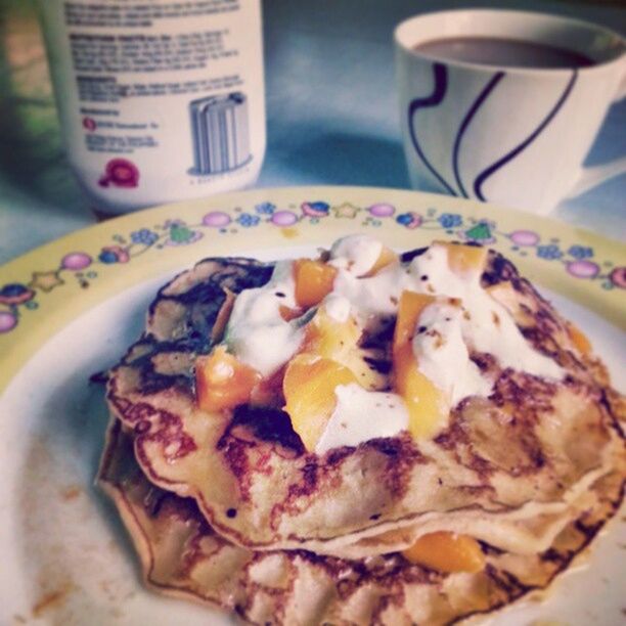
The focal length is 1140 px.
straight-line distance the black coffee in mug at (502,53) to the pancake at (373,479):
23cm
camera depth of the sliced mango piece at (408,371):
30cm
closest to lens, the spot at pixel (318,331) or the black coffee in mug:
The spot at pixel (318,331)
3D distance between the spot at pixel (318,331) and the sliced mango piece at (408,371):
3cm
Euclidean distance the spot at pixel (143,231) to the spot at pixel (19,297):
6cm
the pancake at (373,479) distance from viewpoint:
29cm
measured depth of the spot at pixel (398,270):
33cm
